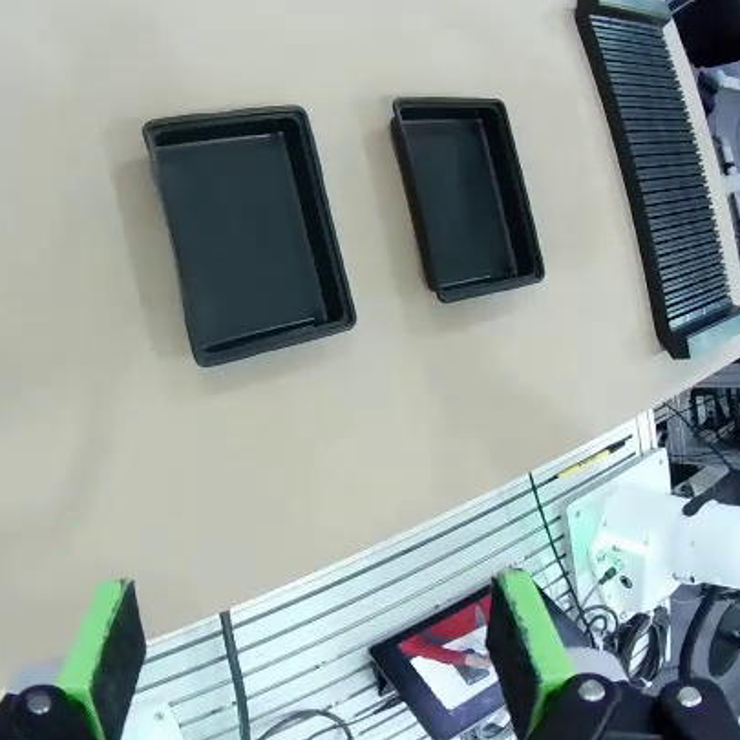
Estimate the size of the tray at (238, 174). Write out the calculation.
True span ≈ 19.1 cm
Opposite edges: (221, 113), (277, 348)
Apparent span = √((277 - 221)² + (348 - 113)²) = 242 px
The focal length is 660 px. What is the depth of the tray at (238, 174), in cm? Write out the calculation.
Distance from the camera = focal length · true span / apparent span = 660 · 19.1 / 242 = 52.1 cm
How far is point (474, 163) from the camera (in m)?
0.620
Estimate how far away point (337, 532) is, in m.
0.563
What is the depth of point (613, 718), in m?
0.091
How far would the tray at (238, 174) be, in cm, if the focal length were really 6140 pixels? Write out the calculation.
Distance from the camera = focal length · true span / apparent span = 6140 · 19.1 / 242 = 484.6 cm
